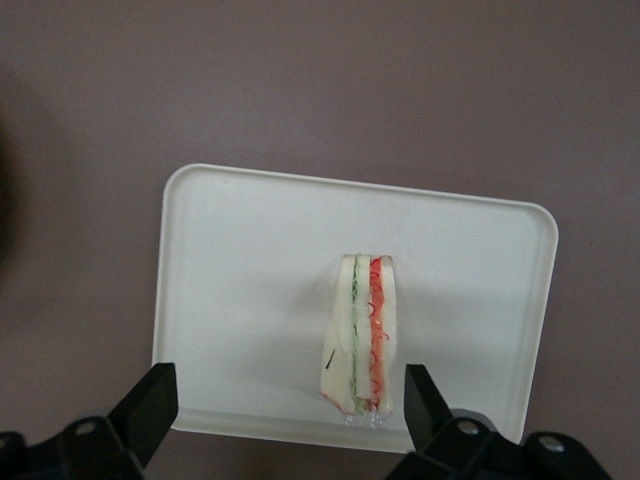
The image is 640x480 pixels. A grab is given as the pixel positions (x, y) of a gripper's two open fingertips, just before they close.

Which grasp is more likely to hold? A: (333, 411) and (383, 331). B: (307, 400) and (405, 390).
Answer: B

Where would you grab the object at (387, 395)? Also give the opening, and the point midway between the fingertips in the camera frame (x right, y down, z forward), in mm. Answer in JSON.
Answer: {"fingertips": [[310, 374], [406, 369]], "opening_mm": 80, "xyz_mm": [30, 105, 321]}

